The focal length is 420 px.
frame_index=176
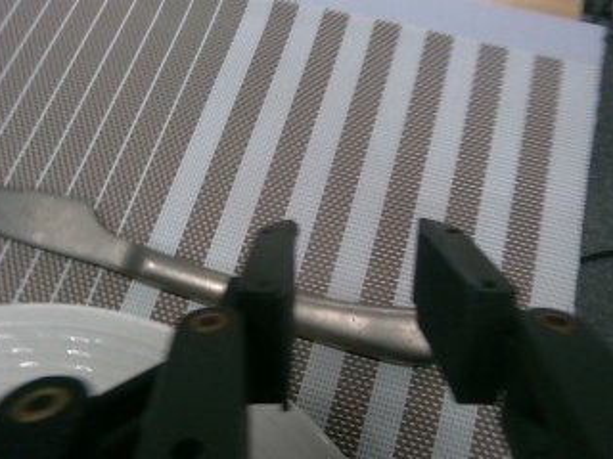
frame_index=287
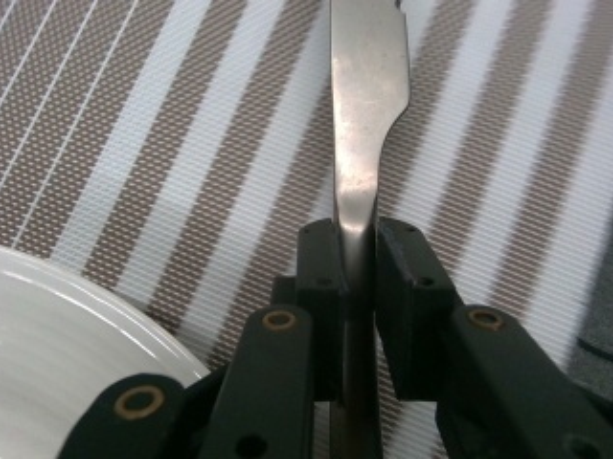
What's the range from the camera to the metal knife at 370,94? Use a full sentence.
The camera sees the metal knife at 370,94 at a depth of 9.4 cm.
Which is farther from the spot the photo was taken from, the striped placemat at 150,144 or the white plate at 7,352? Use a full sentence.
Between the striped placemat at 150,144 and the white plate at 7,352, the object deeper in the scene is the striped placemat.
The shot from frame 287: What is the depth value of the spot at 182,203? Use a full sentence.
The image puts the spot at 182,203 at a depth of 12.6 cm.
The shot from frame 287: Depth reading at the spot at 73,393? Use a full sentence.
The z-distance from the camera to the spot at 73,393 is 9.1 cm.
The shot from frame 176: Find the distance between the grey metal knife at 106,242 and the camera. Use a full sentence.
The grey metal knife at 106,242 appears at a camera distance of 15.4 cm.
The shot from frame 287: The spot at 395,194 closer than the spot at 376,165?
no
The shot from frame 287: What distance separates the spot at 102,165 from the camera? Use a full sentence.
The distance between the camera and the spot at 102,165 comes out to 12.8 cm.
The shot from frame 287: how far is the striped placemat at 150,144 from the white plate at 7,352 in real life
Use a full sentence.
The distance from the white plate at 7,352 to the striped placemat at 150,144 is 6.7 cm.
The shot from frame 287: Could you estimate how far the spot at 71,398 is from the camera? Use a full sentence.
The distance from the camera to the spot at 71,398 is 9.2 cm.
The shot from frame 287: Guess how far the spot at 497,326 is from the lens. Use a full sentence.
The camera is separated from the spot at 497,326 by 6.8 cm.
